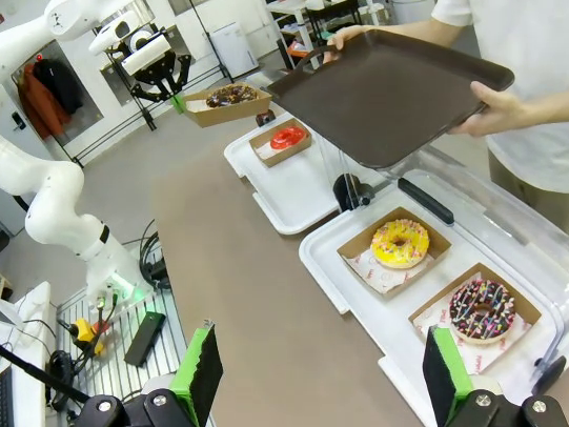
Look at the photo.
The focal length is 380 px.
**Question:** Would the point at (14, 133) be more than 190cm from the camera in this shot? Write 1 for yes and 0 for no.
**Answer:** 1

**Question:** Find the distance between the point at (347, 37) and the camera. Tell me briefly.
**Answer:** Roughly 69.0cm.

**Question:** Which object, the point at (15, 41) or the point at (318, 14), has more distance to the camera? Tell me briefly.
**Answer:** I'd go with the point at (318, 14).

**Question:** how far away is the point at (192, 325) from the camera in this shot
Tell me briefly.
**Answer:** Maybe 67.6cm.

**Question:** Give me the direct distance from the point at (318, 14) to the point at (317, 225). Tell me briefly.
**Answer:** 279.0cm

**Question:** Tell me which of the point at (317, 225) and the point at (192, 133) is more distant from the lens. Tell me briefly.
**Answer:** The point at (192, 133) is more distant.

